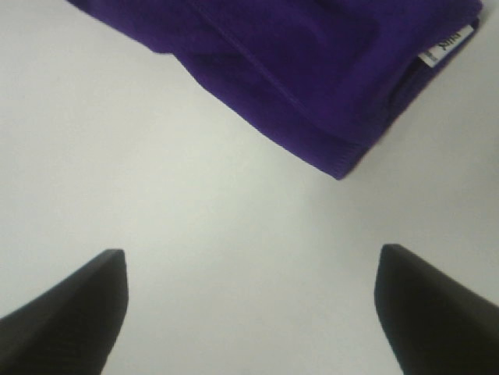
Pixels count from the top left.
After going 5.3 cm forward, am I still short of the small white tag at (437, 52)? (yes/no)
yes

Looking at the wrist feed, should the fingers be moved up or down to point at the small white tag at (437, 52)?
Nudge it up.

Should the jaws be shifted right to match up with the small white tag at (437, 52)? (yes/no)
yes

